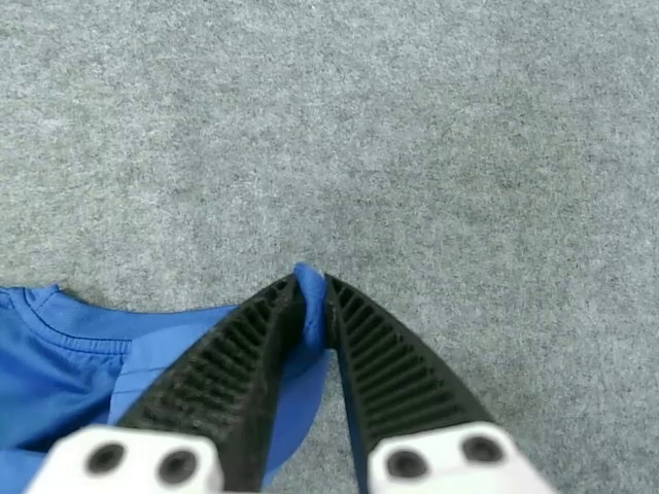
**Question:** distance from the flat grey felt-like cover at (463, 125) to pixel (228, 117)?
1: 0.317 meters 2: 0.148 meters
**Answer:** 2: 0.148 meters

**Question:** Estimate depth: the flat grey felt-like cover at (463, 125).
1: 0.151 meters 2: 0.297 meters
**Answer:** 2: 0.297 meters

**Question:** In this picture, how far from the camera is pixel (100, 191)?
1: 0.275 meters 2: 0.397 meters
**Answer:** 1: 0.275 meters

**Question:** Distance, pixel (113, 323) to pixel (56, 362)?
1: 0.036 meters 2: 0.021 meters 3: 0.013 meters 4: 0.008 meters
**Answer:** 1: 0.036 meters

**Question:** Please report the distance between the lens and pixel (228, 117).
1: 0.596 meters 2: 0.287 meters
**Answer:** 2: 0.287 meters

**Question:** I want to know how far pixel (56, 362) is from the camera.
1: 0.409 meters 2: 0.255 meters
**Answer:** 2: 0.255 meters

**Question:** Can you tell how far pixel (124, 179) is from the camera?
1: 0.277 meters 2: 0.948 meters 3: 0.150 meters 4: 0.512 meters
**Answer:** 1: 0.277 meters

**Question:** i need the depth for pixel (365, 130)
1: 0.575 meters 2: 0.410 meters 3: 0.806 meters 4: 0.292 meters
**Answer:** 4: 0.292 meters

